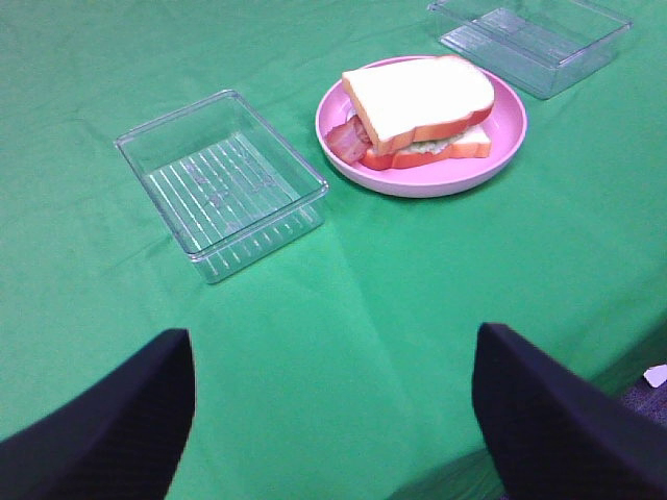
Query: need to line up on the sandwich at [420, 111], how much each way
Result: Right by 91 millimetres / up by 1 millimetre.
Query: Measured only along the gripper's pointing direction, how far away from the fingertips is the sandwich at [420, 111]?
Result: Around 399 millimetres.
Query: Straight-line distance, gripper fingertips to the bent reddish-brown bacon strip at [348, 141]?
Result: Around 406 millimetres.
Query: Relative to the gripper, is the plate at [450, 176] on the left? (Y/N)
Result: N.
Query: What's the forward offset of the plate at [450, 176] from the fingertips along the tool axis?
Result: Around 382 millimetres.
